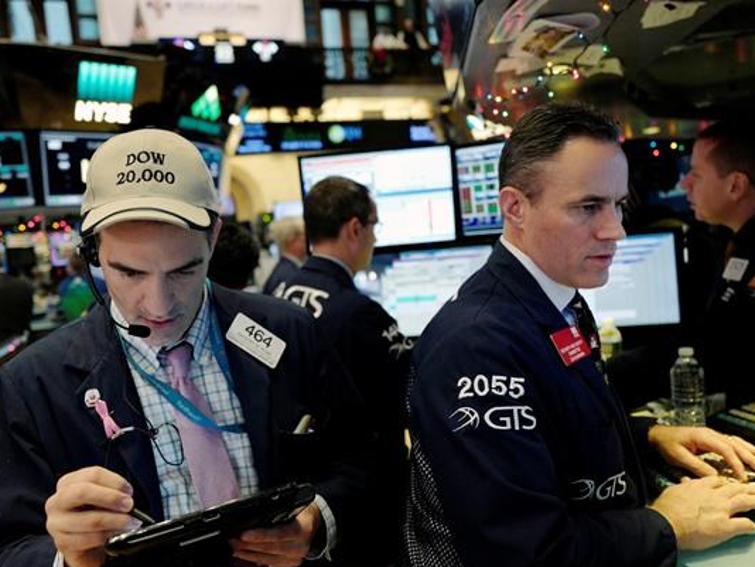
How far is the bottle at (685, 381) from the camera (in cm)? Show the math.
Edge pixels: (685, 346), (689, 426)
Real size ≈ 15.0 cm
Apparent size = sqrt((689 - 685)^2 + (426 - 346)^2) = 80 px
Focal length ≈ 710 px
Distance = focal length * real size / apparent size = 710 * 15.0 / 80 = 133.1 cm
